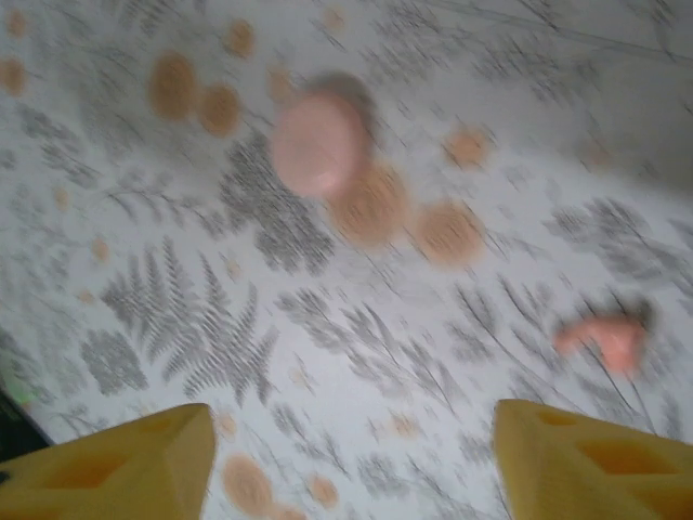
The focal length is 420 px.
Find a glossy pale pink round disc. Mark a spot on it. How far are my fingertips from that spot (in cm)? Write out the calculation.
Where the fingertips would meet: at (355, 420), depth: about 9.3 cm
Glossy pale pink round disc: at (321, 138), depth: about 19.0 cm
Ahead = object depth - fingertip depth = 19.0 - 9.3 = 9.7 cm
Right of the fingertips: about -1.4 cm
Down from the fingertips: about -9.0 cm
Straight-line distance = sqrt(ahead^2 + right^2 + down^2) = sqrt(9.7^2 + (-1.4)^2 + (-9.0)^2) = 13.3 cm
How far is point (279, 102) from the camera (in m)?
0.221
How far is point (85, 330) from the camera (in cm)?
32.5
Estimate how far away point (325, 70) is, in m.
0.207
